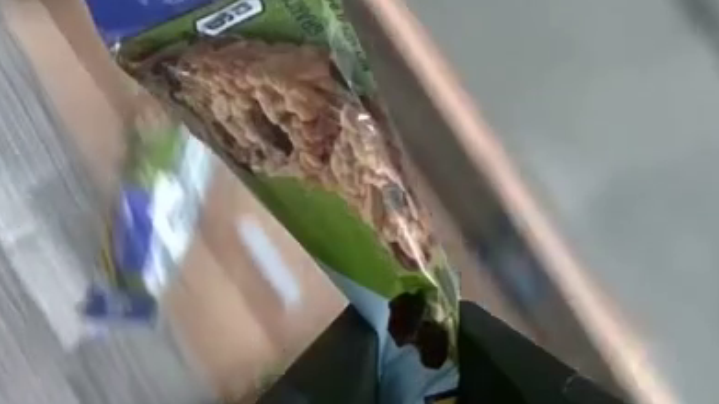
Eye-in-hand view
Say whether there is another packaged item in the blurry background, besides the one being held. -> Yes, another wrapped item is visible in the blurry background on the left.
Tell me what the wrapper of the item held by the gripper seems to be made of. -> Shiny plastic film
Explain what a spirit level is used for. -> A spirit level is used to check whether a surface is perfectly horizontal or vertical.
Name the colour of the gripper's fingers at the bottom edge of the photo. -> Black
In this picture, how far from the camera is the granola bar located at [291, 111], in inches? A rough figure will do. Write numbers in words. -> Four inches
